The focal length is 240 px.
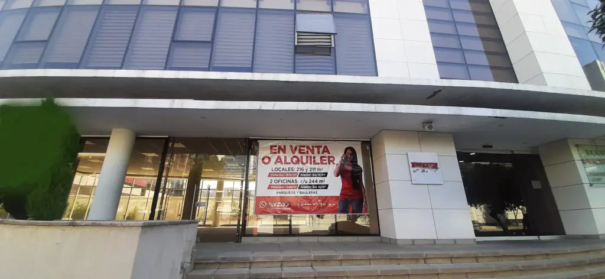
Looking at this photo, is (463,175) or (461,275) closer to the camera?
(461,275)

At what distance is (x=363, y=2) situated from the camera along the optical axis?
27.3 feet

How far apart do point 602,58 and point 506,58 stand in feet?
12.8

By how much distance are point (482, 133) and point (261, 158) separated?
24.0 ft

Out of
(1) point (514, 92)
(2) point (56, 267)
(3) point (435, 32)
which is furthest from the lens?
(3) point (435, 32)

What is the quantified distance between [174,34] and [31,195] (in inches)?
207

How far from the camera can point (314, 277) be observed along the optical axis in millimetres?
4324

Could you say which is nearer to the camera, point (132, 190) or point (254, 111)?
point (254, 111)

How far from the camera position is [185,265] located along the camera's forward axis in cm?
429

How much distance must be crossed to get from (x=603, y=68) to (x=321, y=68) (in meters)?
10.5

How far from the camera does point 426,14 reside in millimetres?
8820

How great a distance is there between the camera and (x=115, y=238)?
3137 mm

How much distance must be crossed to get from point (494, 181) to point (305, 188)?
24.7 feet

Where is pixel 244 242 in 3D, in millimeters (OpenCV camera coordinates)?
(-1744, 3104, 7133)

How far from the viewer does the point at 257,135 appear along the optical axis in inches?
313

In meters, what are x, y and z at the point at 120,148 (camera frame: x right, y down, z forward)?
(-5.41, 0.25, 7.00)

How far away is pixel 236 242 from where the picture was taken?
705cm

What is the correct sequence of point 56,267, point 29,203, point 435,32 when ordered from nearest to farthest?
point 56,267 < point 29,203 < point 435,32

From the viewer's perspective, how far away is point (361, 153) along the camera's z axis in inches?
324

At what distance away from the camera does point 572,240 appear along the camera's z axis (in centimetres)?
748

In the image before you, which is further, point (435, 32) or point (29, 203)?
point (435, 32)

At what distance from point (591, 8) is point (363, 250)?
14837 mm

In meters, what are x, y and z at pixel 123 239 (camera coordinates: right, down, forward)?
(-2.39, 1.33, 3.15)
